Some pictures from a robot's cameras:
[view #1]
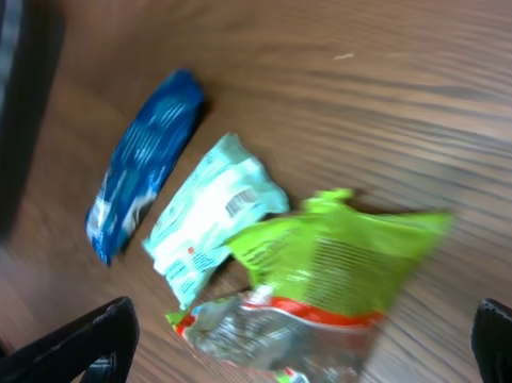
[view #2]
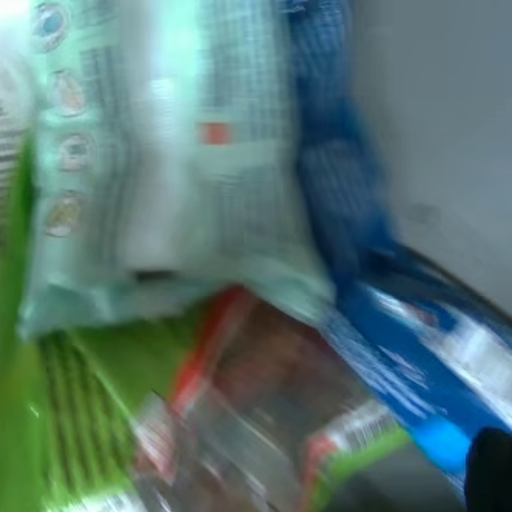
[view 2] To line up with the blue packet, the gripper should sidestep right.
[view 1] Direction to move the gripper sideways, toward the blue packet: left.
